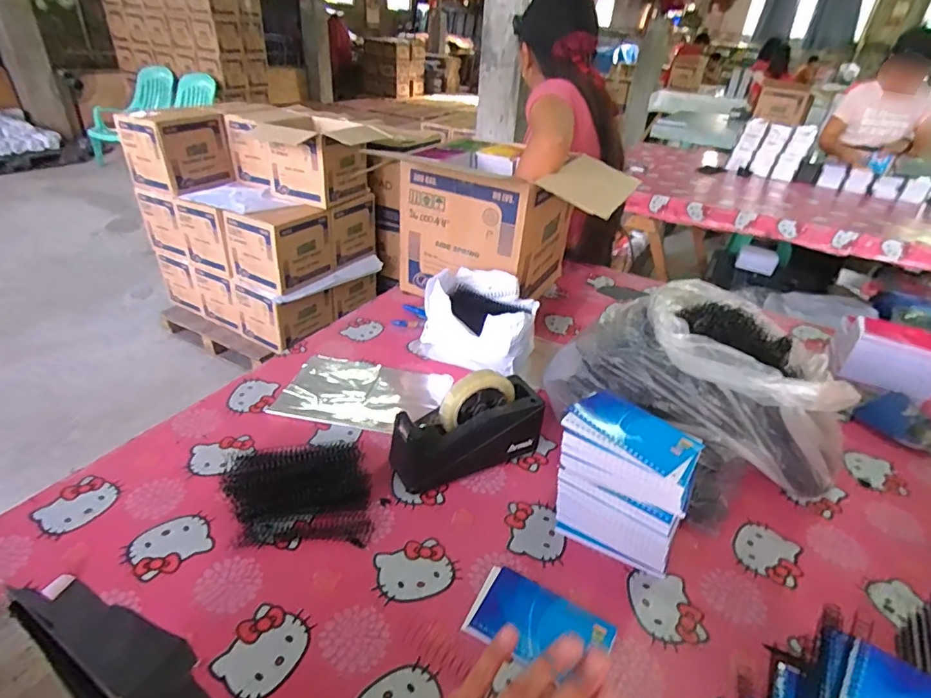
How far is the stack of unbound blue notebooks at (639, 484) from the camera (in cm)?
58.9
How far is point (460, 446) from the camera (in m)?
0.636
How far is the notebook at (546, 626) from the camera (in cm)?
51.1
